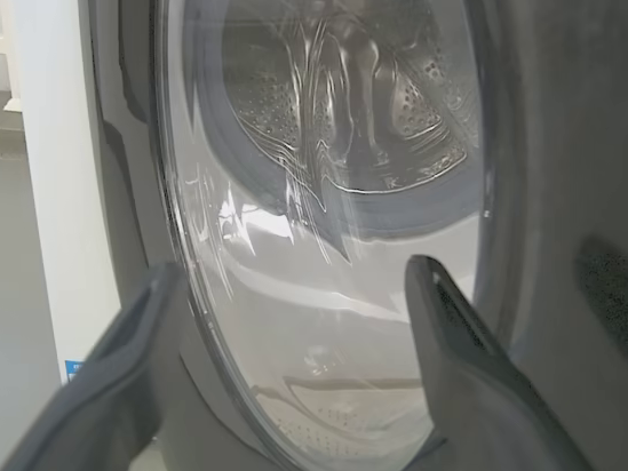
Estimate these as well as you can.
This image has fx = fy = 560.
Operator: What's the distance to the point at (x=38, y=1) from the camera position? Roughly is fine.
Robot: 38 centimetres
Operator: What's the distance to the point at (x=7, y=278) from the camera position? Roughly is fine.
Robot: 84 centimetres
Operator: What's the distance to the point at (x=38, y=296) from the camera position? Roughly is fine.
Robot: 81 centimetres
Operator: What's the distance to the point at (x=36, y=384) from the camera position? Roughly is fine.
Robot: 69 centimetres
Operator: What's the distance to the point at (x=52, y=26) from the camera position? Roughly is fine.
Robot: 38 centimetres
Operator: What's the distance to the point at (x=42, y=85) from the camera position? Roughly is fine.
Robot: 41 centimetres
